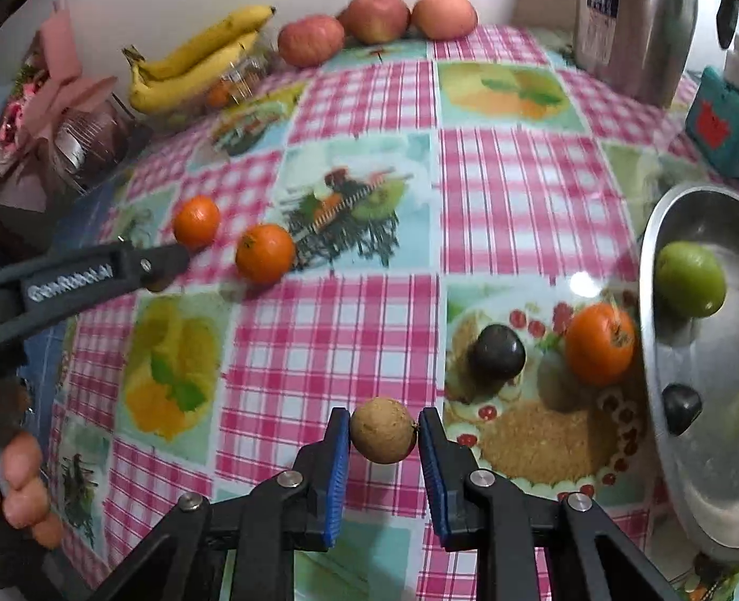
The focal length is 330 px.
Need depth of the spot at 457,160 from the camera.
From the viewpoint of this photo, the spot at 457,160 is 20.1cm away.
What's the range from the camera to the spot at 197,211?
Measured from the camera, the spot at 197,211 is 20.8cm away.
At what distance from the camera does the spot at 505,145 appear?
Judging by eye, the spot at 505,145 is 19.8cm from the camera.
From where this photo was taken, how far away is the spot at 146,181?
In this image, the depth of the spot at 146,181 is roughly 31.1cm.
Checking: how far is the spot at 615,187 from the spot at 505,145?
Straight-line distance, the spot at 615,187 to the spot at 505,145: 8.3cm.
Which one is farther, camera-wise: the spot at 615,187 or the spot at 387,59?
Between the spot at 387,59 and the spot at 615,187, the one that lies farther from the camera is the spot at 387,59.
What's the camera's distance to the spot at 248,317?
In this image, the depth of the spot at 248,317 is roughly 19.5cm.
How far does the spot at 248,317 sit from the spot at 197,211?
Taking depth into account, the spot at 197,211 and the spot at 248,317 are 9.1cm apart.
